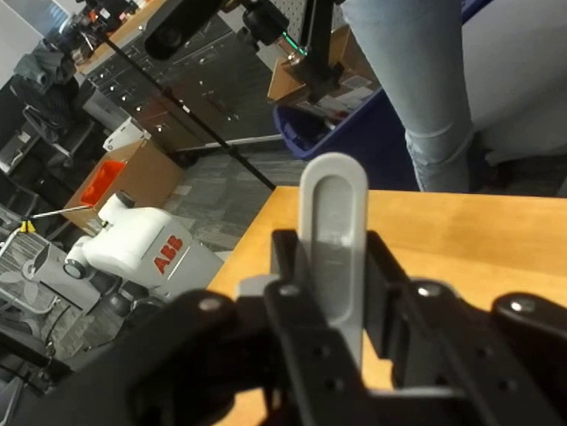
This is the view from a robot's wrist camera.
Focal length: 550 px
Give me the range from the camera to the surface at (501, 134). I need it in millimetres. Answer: About 1135 millimetres.
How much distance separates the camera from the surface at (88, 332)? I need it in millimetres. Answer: About 3034 millimetres.
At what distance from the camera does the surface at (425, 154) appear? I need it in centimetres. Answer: About 117.4 centimetres.
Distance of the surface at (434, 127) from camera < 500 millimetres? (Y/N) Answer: N.
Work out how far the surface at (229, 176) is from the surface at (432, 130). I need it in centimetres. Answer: About 195.3 centimetres.
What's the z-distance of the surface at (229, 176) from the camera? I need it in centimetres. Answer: About 296.9 centimetres.
